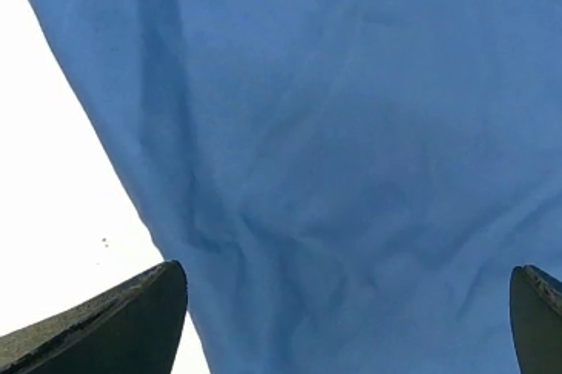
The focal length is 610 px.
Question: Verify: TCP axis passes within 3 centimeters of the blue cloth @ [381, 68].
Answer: No.

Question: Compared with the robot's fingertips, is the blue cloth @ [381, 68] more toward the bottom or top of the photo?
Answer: Top.

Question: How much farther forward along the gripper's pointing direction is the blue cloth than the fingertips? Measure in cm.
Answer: 14.5 centimeters.

